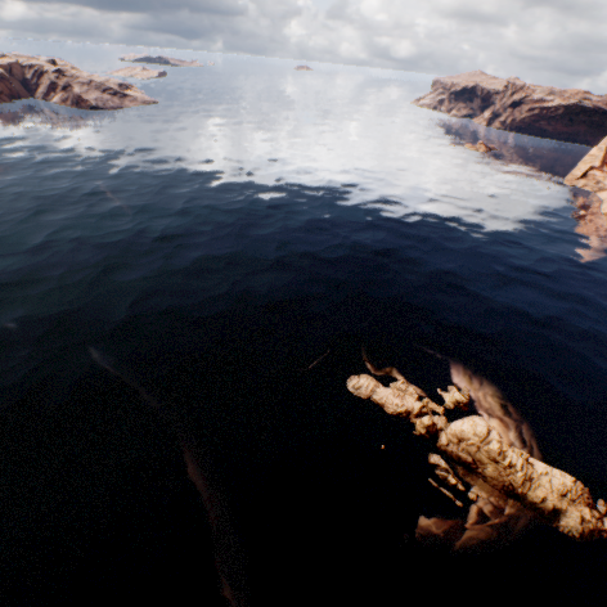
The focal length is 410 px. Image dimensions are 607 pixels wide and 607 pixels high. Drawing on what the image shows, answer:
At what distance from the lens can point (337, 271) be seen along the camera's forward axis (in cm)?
4913

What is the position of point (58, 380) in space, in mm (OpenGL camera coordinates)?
(-18510, -5760, -30045)

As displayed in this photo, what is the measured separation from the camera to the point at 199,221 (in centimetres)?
5710

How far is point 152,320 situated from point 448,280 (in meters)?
34.0

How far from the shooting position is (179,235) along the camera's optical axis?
52598 mm

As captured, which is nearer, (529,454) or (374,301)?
(529,454)

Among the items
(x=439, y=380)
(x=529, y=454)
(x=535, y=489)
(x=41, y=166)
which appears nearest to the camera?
(x=535, y=489)

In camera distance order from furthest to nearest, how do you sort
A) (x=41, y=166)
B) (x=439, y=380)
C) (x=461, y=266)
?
(x=41, y=166), (x=461, y=266), (x=439, y=380)

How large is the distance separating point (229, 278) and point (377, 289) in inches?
652

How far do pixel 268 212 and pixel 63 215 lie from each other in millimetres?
28768

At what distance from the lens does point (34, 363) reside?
31.1m

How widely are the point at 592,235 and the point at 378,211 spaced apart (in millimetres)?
33758

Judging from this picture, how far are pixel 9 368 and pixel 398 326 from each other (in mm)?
33765

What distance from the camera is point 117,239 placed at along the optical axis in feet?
163

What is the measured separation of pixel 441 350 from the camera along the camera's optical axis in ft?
127

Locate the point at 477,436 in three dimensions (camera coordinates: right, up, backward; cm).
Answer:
(1125, -862, -2787)

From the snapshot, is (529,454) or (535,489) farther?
(529,454)

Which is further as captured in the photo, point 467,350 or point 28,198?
point 28,198

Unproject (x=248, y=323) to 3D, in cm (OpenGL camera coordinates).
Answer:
(-524, -185, -3874)

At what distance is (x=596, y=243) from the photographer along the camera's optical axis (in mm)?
65723

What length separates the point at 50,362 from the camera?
31.5 m

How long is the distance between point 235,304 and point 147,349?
33.4ft

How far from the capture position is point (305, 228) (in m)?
59.0
